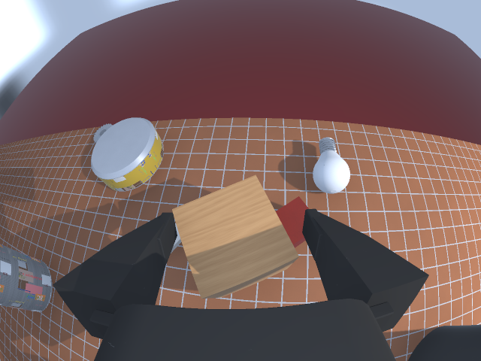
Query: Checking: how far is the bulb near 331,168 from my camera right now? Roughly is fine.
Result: 17 cm.
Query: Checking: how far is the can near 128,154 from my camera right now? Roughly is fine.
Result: 20 cm.
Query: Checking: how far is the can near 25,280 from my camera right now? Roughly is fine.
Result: 13 cm.
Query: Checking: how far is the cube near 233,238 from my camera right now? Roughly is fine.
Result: 12 cm.
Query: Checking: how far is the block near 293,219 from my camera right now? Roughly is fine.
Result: 16 cm.
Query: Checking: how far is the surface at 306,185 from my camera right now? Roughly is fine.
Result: 20 cm.
